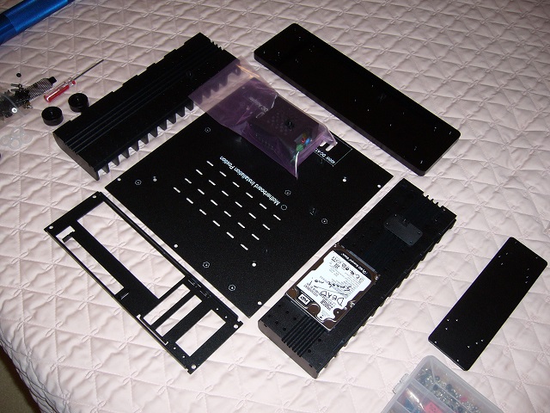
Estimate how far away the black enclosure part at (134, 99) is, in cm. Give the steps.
Edge pixels: (70, 157), (220, 47)
Actual span: about 28.7 cm
Span in pixels = sqrt((220 - 70)^2 + (157 - 47)^2) = 186 px
Focal length: about 560 px
Depth = focal length * actual span / span in pixels = 560 * 28.7 / 186 = 86.4 cm
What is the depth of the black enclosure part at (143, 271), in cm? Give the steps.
Edge pixels: (73, 207), (217, 348)
Actual span: about 25.0 cm
Span in pixels = sqrt((217 - 73)^2 + (348 - 207)^2) = 202 px
Depth = focal length * actual span / span in pixels = 560 * 25.0 / 202 = 69.3 cm
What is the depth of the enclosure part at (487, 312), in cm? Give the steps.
Edge pixels: (531, 250), (446, 356)
Actual span: about 17.2 cm
Span in pixels = sqrt((531 - 446)^2 + (356 - 250)^2) = 136 px
Depth = focal length * actual span / span in pixels = 560 * 17.2 / 136 = 70.8 cm
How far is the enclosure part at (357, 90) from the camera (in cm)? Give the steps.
Edge pixels: (271, 38), (442, 157)
Actual span: about 32.8 cm
Span in pixels = sqrt((442 - 271)^2 + (157 - 38)^2) = 208 px
Depth = focal length * actual span / span in pixels = 560 * 32.8 / 208 = 88.3 cm
